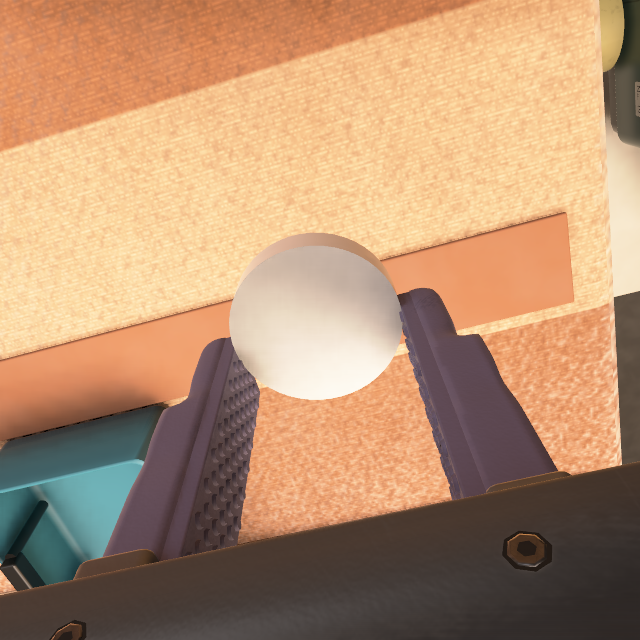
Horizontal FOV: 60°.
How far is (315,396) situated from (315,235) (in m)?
0.044

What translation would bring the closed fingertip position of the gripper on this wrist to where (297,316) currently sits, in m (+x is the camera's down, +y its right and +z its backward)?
(-0.008, -0.007, 0.013)

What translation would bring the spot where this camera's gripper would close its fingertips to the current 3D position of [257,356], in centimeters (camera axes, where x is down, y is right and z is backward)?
(0.3, -1.8, 0.8)

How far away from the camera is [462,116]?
30.1 cm

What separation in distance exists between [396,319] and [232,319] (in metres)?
0.041

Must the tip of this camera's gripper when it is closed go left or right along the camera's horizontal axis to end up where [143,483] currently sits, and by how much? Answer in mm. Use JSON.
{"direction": "left", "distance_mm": 34}

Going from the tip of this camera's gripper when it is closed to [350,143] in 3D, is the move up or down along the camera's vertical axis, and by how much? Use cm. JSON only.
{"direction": "up", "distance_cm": 10.5}

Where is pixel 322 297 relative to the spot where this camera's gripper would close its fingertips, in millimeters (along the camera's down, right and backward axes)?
(-12, -1, 16)

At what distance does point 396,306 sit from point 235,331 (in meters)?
0.041

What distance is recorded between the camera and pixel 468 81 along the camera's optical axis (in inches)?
11.52

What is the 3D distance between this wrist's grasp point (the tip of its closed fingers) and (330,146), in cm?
18.6

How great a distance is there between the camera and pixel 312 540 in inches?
2.51

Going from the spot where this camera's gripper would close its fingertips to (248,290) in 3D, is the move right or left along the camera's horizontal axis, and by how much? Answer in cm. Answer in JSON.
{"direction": "left", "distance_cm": 1.9}

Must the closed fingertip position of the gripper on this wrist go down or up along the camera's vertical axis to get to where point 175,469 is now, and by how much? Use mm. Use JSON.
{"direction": "down", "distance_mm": 21}

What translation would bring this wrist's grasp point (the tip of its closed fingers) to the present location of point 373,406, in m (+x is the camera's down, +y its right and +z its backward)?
(0.053, 0.036, -0.233)

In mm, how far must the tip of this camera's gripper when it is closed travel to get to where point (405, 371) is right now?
229

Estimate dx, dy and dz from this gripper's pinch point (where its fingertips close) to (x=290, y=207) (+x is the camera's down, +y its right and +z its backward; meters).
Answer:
(-0.073, -0.019, -0.170)

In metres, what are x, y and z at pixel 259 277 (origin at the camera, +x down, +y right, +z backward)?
(-0.010, -0.015, -0.135)

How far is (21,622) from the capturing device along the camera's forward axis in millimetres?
65

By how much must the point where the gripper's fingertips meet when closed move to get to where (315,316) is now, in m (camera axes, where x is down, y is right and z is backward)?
(-0.008, -0.003, 0.013)
